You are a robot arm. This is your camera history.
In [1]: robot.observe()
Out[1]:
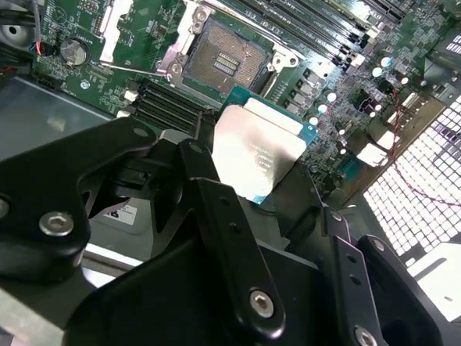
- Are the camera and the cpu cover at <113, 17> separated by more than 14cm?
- yes
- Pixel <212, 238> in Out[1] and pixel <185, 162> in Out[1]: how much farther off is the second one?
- 2.7cm
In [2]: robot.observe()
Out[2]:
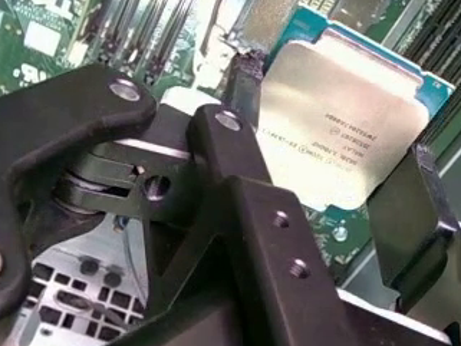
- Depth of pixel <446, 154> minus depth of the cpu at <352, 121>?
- 11.8cm
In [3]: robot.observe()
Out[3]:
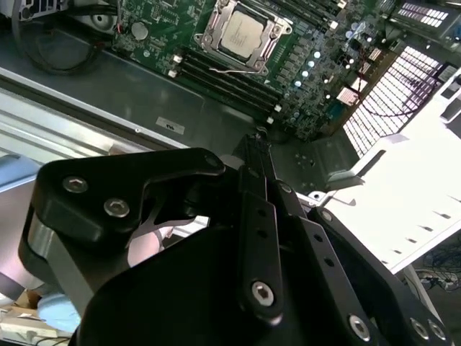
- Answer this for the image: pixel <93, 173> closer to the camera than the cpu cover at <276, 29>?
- yes
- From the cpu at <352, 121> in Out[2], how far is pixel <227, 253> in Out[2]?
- 6.9cm
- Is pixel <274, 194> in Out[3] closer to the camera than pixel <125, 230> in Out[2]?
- yes
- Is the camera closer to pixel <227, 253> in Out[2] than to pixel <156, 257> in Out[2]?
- yes
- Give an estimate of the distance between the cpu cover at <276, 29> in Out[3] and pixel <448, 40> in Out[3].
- 17.1cm
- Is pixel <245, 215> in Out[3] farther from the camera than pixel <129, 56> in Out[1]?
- no
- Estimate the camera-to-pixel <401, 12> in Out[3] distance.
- 30.5cm
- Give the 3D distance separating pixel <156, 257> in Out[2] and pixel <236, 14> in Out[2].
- 14.8cm
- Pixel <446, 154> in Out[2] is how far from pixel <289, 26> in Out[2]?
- 15.5cm
